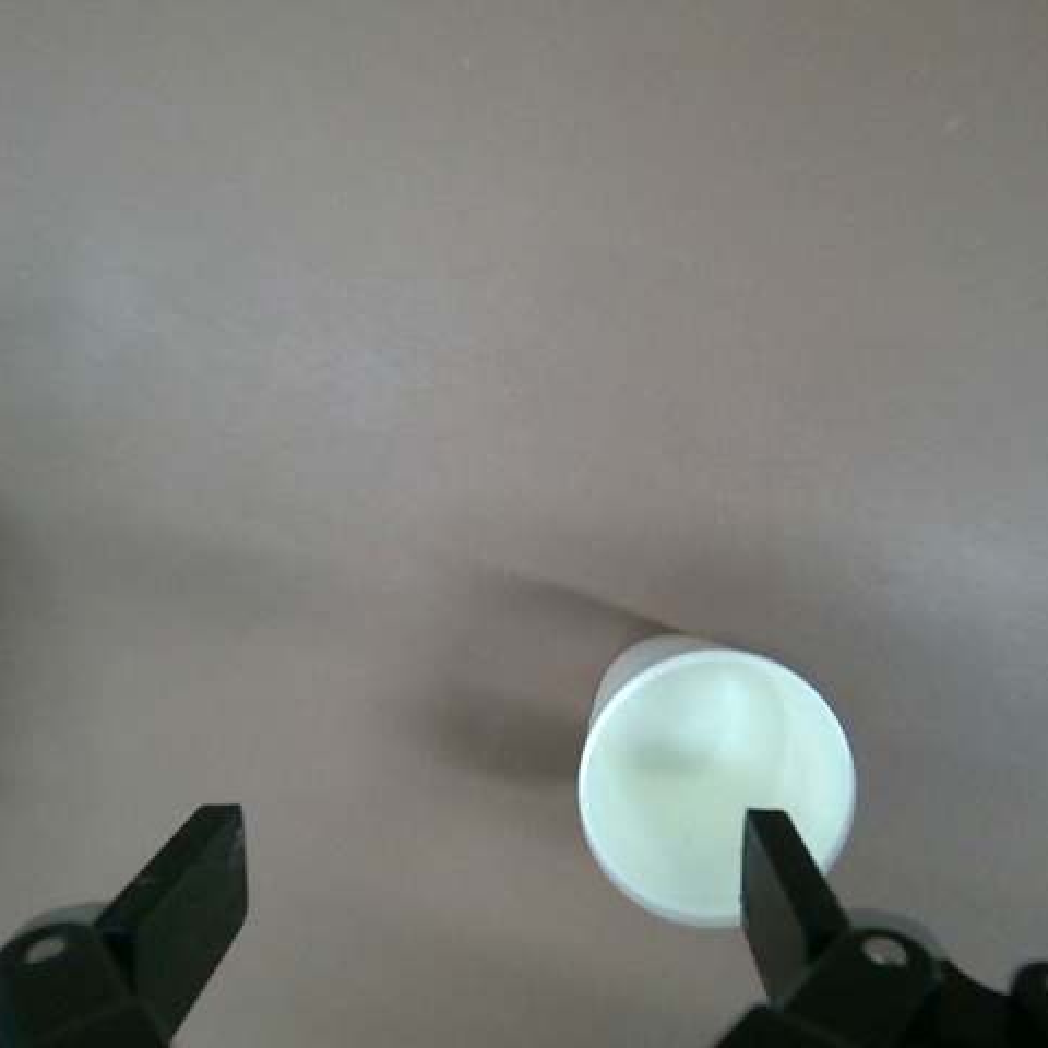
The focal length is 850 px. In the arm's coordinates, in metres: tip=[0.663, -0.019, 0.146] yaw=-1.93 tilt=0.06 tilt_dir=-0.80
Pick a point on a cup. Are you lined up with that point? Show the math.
Cup: pixel (715, 778)
Spot straight below the gripper: (509, 686)
Error right in the image ≈ 0.068 m
Error up in the image ≈ -0.024 m
Image right, in the arm's axes = (cos(yaw), sin(yaw)) = (cos(-1.93), sin(-1.93)) = (-0.352, -0.936)
Image up, in the arm's axes = (-sin(yaw), cos(yaw)) = (0.936, -0.352)
Move = error right * image right + error up * image up = 0.068 * (-0.352, -0.936) + (-0.024) * (0.936, -0.352) = (-0.046, -0.055) m
New position = tip + move = (0.663, -0.019) + (-0.046, -0.055) = (0.617, -0.074) m
Distance to move = sqrt((-0.046)^2 + (-0.055)^2) = 0.072 m
Lined up (within 0.02 m)? 0.072 >= 0.02, so no
